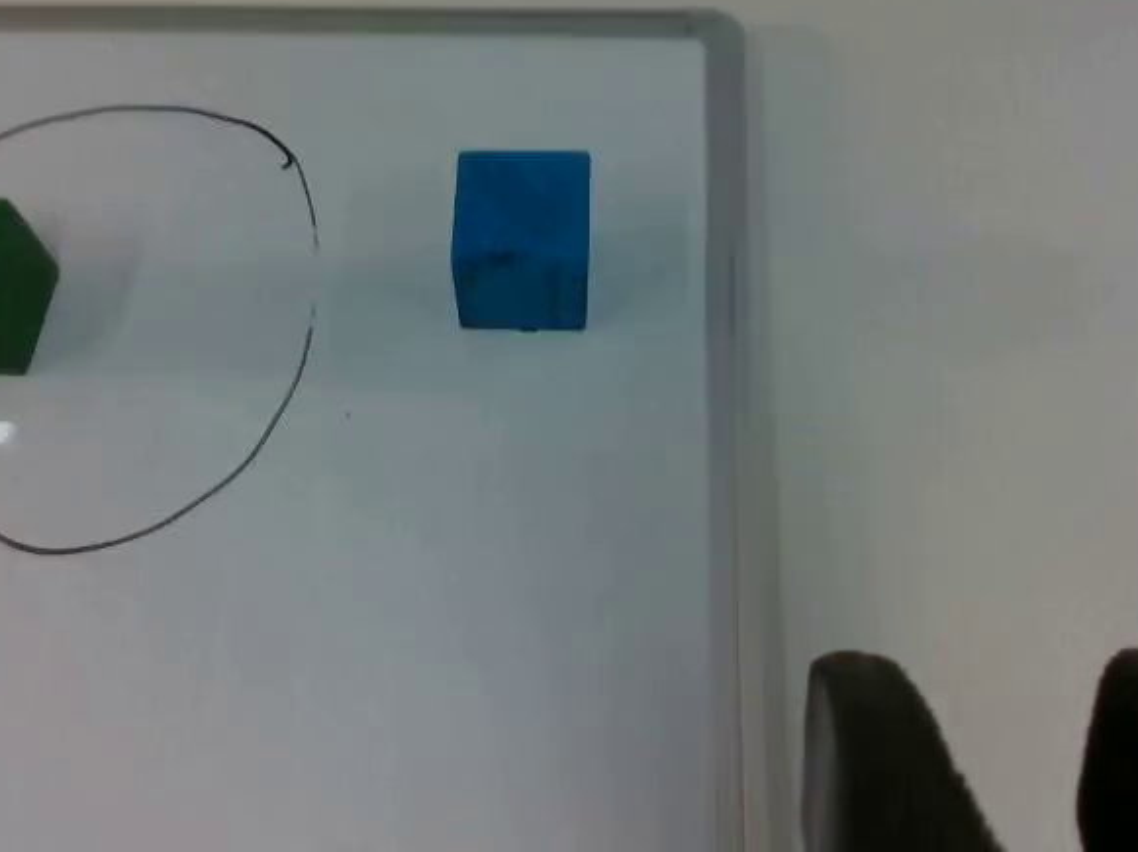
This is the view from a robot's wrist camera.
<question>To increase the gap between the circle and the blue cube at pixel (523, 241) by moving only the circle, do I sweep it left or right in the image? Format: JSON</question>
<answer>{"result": "left"}</answer>
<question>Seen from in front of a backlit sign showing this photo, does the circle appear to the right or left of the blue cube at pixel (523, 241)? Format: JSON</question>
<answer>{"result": "left"}</answer>
